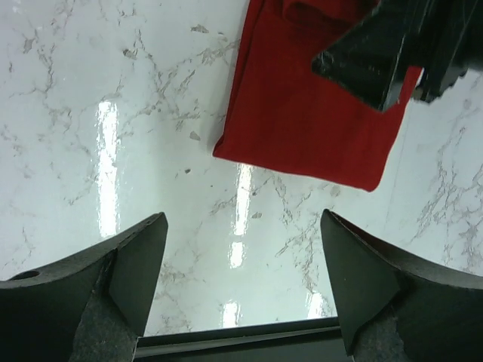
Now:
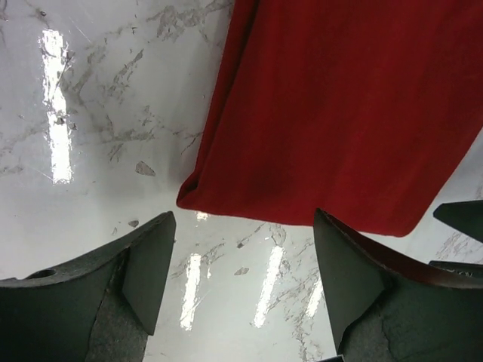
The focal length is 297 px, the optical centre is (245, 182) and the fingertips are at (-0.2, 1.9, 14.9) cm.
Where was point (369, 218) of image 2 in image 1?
[341, 173]
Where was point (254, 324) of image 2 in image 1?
[270, 266]
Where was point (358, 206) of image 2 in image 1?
[331, 162]
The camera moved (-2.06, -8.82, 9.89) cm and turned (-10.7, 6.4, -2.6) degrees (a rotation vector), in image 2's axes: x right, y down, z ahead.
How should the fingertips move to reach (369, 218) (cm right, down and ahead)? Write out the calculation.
Match in image 1: (341, 173)
Lens distortion: small
Without the rotation = (341, 173) rotated by (10.7, -6.4, 2.6) degrees = (309, 121)
Shift in y = 121 - 218 = -97 px
Pixels from centre = 121 - 182 = -61 px
Depth = (focal length * move down - pixels from centre * move ahead) / shift = (297 * (-8.82) - (-61) * 9.89) / (-97) = (-2619.54 - (-603.29)) / (-97) = -2016.25 / (-97) = 20.8 cm
Right of the camera = (x - centre x) * depth / focal length = (369 - 245) * 20.8 / 297 = 8.7 cm
Down from the camera = (y - centre y) * depth / focal length = (218 - 182) * 20.8 / 297 = 2.5 cm
From the fingertips = (right, down, depth) - fingertips = (8.7, 2.5, 20.8) - (-0.2, 1.9, 14.9) = (8.9, 0.6, 5.9) cm
Between the fingers? no
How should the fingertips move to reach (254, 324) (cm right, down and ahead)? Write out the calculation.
Match in image 1: (270, 266)
Lens distortion: small
Without the rotation = (270, 266) rotated by (10.7, -6.4, 2.6) degrees = (234, 209)
Shift in y = 209 - 324 = -115 px
Pixels from centre = 209 - 182 = 27 px
Depth = (focal length * move down - pixels from centre * move ahead) / shift = (297 * (-8.82) - 27 * 9.89) / (-115) = (-2619.54 - 267.03) / (-115) = -2886.57 / (-115) = 25.1 cm
Right of the camera = (x - centre x) * depth / focal length = (254 - 245) * 25.1 / 297 = 0.8 cm
Down from the camera = (y - centre y) * depth / focal length = (324 - 182) * 25.1 / 297 = 12.0 cm
From the fingertips = (right, down, depth) - fingertips = (0.8, 12.0, 25.1) - (-0.2, 1.9, 14.9) = (1.0, 10.1, 10.2) cm
Between the fingers? no
